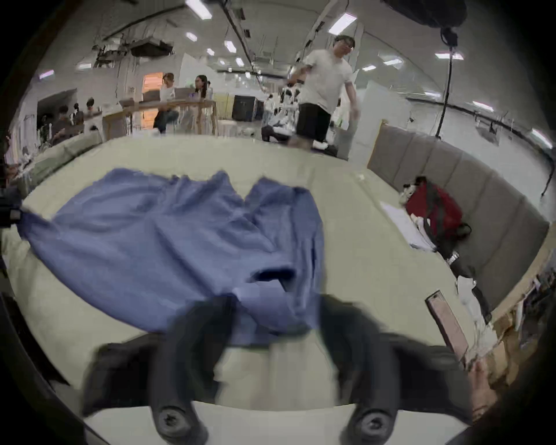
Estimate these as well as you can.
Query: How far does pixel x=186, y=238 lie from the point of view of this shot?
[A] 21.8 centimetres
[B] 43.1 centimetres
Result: [A]
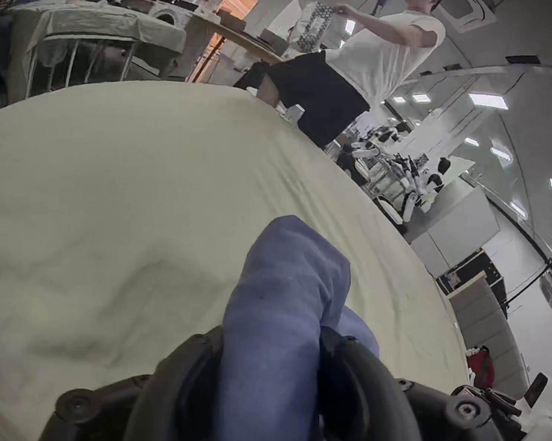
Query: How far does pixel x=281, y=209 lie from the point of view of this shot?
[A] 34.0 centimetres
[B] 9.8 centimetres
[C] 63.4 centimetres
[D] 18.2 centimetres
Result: [A]
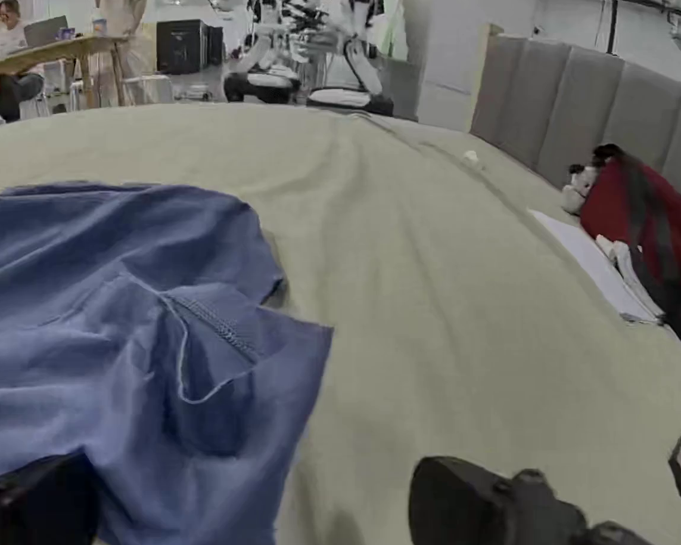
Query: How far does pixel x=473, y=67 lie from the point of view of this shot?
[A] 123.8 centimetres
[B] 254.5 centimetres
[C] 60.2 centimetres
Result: [B]
